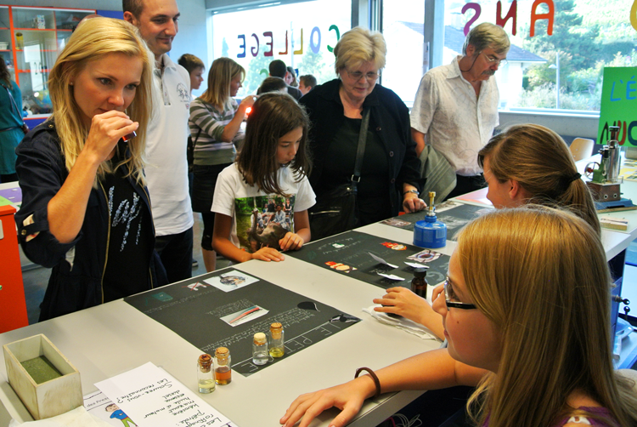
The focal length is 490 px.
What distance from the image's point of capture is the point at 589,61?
4723mm

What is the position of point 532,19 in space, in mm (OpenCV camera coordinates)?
(1842, -1659, 4223)

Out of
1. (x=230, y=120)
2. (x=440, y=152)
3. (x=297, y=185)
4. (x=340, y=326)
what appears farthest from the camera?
(x=230, y=120)

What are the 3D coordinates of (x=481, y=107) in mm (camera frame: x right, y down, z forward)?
(935, -608, 2826)

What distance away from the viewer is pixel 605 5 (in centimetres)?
450

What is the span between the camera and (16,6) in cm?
645

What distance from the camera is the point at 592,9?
15.0 feet

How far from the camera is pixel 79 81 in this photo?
50.0 inches

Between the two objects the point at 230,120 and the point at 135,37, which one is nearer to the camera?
the point at 135,37

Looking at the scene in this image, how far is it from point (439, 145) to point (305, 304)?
5.71 ft

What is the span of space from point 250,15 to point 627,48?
5.80 metres

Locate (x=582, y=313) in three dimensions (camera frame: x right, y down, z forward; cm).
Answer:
(40, 15, 74)

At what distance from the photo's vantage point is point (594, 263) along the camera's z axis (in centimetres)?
76

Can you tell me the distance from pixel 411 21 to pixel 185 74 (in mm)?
4266

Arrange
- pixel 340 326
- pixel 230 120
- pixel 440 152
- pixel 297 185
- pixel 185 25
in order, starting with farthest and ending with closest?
1. pixel 185 25
2. pixel 230 120
3. pixel 440 152
4. pixel 297 185
5. pixel 340 326

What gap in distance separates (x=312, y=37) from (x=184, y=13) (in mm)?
3286

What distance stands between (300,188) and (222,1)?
7.34 m

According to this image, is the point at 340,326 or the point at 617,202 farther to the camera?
the point at 617,202

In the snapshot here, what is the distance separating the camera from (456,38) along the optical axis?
18.4 feet

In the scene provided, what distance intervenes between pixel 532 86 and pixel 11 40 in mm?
6414

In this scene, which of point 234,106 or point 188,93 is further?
point 234,106

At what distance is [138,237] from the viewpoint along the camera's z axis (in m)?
1.49

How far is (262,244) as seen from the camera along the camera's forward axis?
1948 mm
